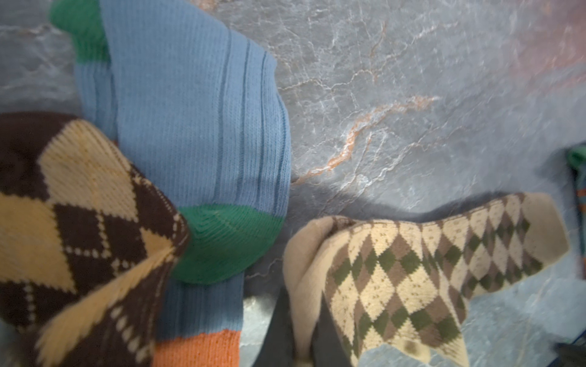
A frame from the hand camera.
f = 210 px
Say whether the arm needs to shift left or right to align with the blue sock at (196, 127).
Left, judging by the image.
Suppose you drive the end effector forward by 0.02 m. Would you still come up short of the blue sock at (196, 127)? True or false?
True.
